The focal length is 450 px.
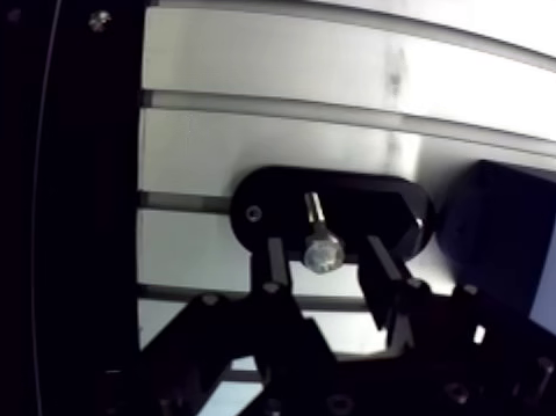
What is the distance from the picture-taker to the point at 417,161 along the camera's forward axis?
22.2cm

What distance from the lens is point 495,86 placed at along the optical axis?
0.707 ft

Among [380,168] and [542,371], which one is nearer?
[542,371]

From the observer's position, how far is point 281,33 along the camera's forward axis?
19.9 cm

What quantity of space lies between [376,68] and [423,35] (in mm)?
35

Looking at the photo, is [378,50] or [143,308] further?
[143,308]

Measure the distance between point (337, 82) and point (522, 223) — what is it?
0.361 ft

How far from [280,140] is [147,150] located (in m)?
0.064

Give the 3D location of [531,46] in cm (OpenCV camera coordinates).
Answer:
(14.5, -9.1, 21.2)

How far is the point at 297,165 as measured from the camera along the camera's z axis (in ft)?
0.708

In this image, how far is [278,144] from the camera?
0.213m

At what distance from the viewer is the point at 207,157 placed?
211 millimetres

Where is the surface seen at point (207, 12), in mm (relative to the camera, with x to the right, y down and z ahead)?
(-32, -93, 194)

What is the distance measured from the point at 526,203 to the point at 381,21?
0.371 ft

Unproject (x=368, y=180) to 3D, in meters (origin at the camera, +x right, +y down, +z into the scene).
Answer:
(0.044, -0.013, 0.213)

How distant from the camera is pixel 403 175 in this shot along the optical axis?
223mm

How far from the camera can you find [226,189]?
21.5cm

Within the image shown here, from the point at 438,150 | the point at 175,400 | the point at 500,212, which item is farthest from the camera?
the point at 438,150

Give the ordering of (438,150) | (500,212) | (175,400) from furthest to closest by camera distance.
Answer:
1. (438,150)
2. (500,212)
3. (175,400)

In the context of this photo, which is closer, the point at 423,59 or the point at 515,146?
the point at 423,59

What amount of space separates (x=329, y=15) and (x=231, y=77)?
5.8 centimetres

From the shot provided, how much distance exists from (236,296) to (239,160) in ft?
0.234

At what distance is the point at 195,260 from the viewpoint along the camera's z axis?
0.222 metres
